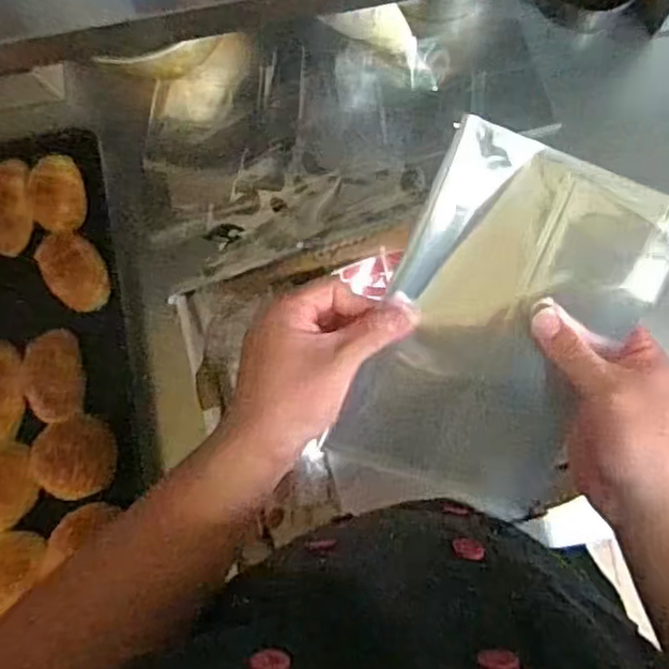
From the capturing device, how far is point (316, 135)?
2.621 feet

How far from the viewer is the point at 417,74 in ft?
2.667

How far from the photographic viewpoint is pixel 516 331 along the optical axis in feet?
1.513

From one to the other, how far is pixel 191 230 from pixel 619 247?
0.520 metres

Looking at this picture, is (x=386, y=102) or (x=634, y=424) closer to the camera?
(x=634, y=424)

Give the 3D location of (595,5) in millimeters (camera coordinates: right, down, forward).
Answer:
(312, -393, 768)

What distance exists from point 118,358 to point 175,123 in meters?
0.272

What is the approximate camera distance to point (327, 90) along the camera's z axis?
0.815 metres

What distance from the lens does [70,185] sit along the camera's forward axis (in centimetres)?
81.8

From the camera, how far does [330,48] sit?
2.672ft

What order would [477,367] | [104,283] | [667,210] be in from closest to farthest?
[667,210]
[477,367]
[104,283]

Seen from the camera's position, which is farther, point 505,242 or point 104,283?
point 104,283

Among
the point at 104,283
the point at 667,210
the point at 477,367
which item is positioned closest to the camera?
the point at 667,210

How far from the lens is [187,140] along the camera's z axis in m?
0.822

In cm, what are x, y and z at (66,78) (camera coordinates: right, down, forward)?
(-32.0, -31.2, 85.6)

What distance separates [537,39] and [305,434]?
1.941 ft

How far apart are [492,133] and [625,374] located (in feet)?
0.557

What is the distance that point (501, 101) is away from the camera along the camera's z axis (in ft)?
2.651

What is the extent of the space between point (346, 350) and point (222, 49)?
21.65 inches

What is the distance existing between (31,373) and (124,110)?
0.307 meters

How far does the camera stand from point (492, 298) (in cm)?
46.0

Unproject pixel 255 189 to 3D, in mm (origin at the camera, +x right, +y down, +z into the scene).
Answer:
(-89, -169, 813)
